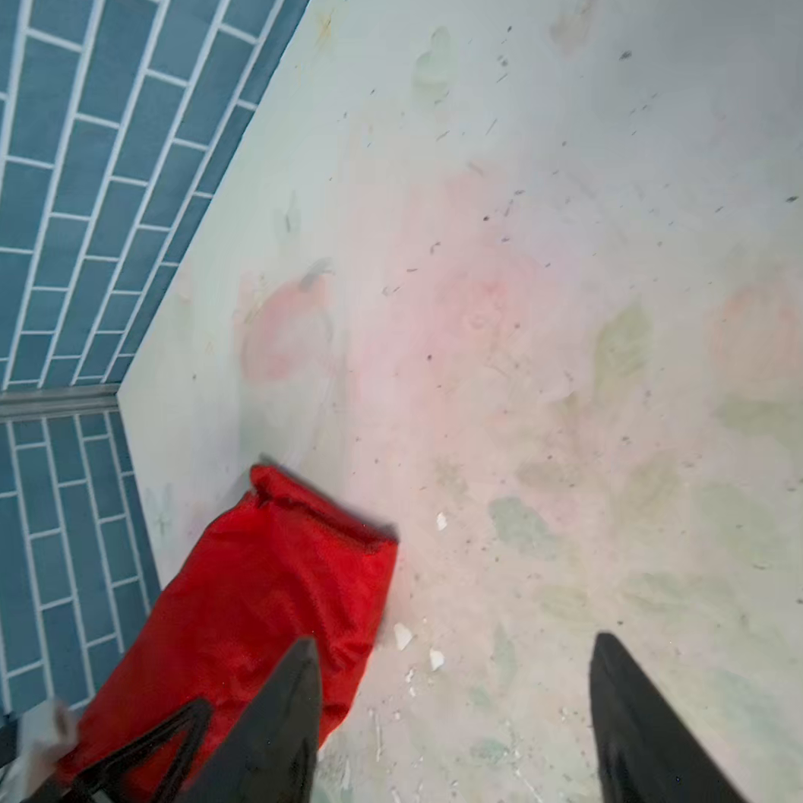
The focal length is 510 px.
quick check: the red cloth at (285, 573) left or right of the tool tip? left
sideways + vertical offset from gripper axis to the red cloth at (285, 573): Shift 137 millimeters to the left and 263 millimeters down.
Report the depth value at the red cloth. Depth: 442 millimeters.
